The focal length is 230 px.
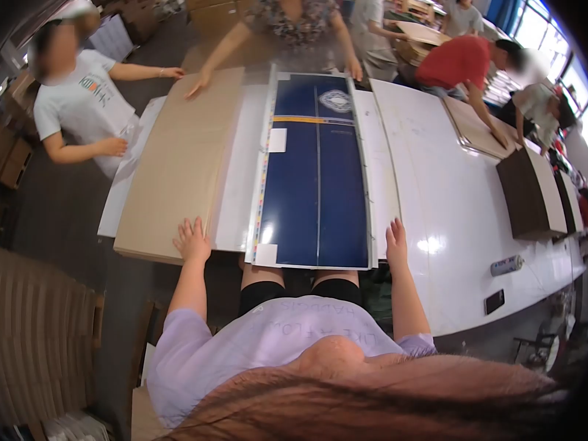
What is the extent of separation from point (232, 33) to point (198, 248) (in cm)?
96.9

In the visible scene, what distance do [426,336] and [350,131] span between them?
2.604 feet

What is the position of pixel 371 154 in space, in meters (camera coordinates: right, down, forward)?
(0.308, -0.253, 0.817)

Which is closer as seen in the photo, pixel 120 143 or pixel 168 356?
pixel 168 356

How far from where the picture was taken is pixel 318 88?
36.95 inches

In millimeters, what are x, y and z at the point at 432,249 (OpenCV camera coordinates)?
(500, 105, 695)

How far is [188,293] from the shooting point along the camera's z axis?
479 millimetres

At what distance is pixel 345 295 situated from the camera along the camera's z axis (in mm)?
1177

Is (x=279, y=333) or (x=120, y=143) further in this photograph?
(x=120, y=143)

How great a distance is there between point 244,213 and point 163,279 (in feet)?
2.829

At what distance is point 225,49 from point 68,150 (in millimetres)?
855

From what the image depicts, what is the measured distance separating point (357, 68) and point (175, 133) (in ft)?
2.831

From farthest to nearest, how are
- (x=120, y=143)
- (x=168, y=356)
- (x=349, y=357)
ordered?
(x=120, y=143), (x=168, y=356), (x=349, y=357)

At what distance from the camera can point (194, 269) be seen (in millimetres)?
535

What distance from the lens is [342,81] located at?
99.2cm

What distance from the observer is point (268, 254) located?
684 mm

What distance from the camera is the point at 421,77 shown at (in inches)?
40.98

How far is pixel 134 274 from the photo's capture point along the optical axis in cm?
119.4

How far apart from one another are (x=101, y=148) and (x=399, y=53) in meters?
2.318

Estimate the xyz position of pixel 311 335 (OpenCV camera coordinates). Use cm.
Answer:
(3.0, 16.9, 30.2)

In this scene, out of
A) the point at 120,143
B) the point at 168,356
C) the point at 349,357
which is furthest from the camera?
the point at 120,143

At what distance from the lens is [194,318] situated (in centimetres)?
42.8
